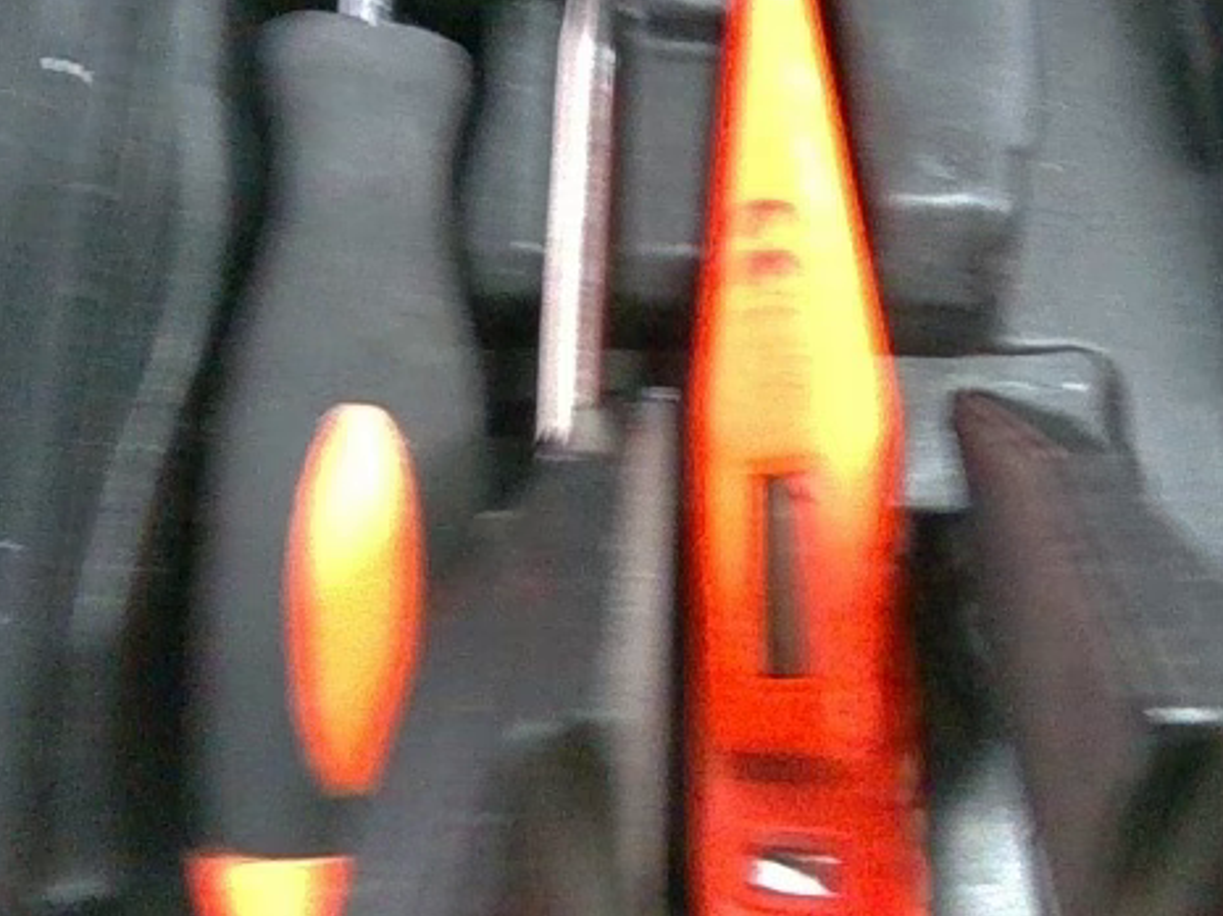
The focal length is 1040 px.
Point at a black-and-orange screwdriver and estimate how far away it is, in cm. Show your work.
Pixel: (343, 475)
Opposite edges: (231, 338), (479, 369)
Size in the image = √((479 − 231)² + (369 − 338)²) = 250 px
Actual size ≈ 2.0 cm
Distance from the camera = focal length × actual size / size in the image = 1040 × 2.0 / 250 = 8.3 cm
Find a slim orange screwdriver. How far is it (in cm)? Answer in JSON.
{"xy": [806, 735], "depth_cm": 7.7}
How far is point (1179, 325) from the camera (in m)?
0.114
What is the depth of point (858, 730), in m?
0.078
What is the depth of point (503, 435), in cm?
10.1
